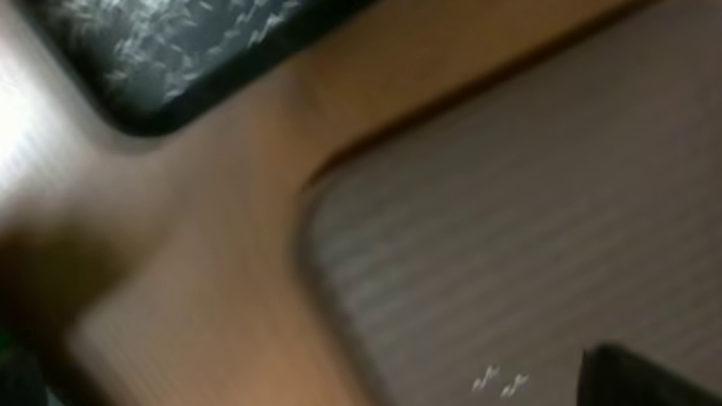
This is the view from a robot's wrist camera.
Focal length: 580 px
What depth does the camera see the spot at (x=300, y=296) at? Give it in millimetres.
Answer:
The spot at (x=300, y=296) sits about 336 mm away.
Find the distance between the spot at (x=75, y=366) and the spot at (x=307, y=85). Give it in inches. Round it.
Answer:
Straight line: 8 in.
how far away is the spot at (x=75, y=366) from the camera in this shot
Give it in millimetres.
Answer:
It's 314 mm away.
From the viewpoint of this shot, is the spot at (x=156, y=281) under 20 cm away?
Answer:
No.
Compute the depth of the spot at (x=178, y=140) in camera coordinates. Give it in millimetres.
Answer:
I'd estimate 288 mm.
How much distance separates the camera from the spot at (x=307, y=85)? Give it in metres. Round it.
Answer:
Looks like 0.30 m.
